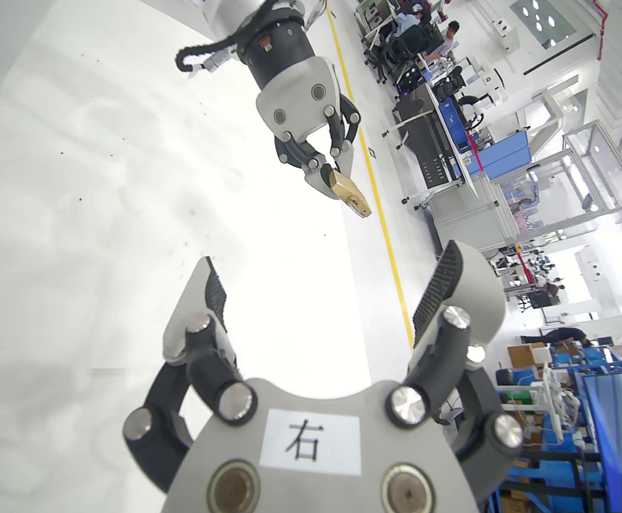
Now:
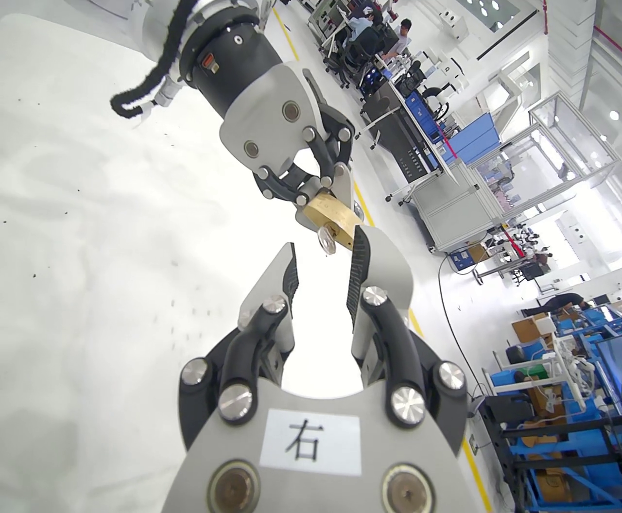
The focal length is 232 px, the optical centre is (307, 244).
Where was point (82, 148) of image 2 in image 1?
[130, 104]
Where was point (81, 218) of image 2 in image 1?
[124, 162]
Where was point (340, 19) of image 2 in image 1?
[388, 13]
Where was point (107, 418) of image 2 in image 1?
[122, 318]
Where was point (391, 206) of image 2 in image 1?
[406, 209]
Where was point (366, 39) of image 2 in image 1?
[410, 37]
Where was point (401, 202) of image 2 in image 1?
[417, 206]
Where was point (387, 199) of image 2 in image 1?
[403, 201]
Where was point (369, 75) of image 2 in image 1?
[408, 73]
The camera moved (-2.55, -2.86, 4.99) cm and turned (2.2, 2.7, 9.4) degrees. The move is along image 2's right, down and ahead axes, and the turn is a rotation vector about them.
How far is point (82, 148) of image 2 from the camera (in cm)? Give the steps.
In image 1: (130, 104)
Lens distortion: too large to triangulate
Depth ≈ 27.8 cm
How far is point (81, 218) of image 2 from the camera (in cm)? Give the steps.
In image 1: (124, 162)
Lens distortion: too large to triangulate
Depth ≈ 24.6 cm
